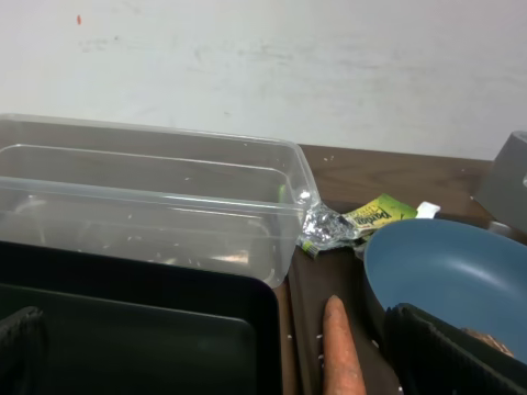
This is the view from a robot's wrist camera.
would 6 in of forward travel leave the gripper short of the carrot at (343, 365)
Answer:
no
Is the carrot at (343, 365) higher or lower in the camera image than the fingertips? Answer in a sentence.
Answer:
In the camera image, the carrot at (343, 365) appears lower than the fingertips.
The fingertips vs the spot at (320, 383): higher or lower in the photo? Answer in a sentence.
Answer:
In the photo, the fingertips appear higher than the spot at (320, 383).
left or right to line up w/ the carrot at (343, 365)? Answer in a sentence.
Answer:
Relative to the gripper, the carrot at (343, 365) is on the right.
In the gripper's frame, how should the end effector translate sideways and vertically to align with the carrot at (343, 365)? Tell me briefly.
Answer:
The gripper should go 3.4 in right and 5.3 in down.
